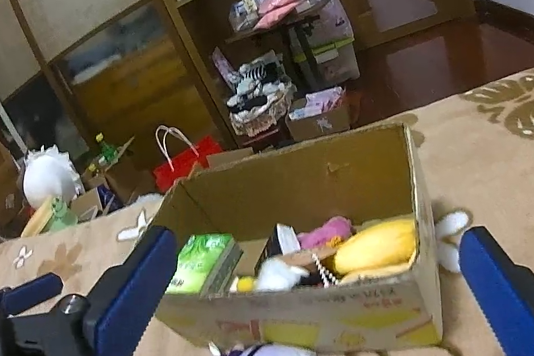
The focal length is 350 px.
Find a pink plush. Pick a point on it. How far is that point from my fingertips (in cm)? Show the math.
Where the fingertips would meet: pixel (322, 227), depth ≈ 12.9 cm
Pink plush: pixel (337, 226), depth ≈ 32.0 cm
Forward = object depth - fingertip depth = 32.0 - 12.9 = 19.1 cm
Right of the fingertips ≈ 1.5 cm
Down from the fingertips ≈ 5.3 cm
Total distance = √(forward² + right² + down²) = √(19.1² + 1.5² + 5.3²) = 19.9 cm
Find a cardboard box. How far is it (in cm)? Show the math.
Position in the image: (337, 120)
Edge pixels: (288, 131), (349, 113)
Apparent size = √((349 - 288)² + (131 - 113)²) = 64 px
Actual size ≈ 24.3 cm
Distance from the camera = focal length × actual size / apparent size = 350 × 24.3 / 64 = 132.9 cm
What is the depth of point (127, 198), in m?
1.175
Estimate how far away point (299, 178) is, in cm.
32.5
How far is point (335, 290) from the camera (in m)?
0.177
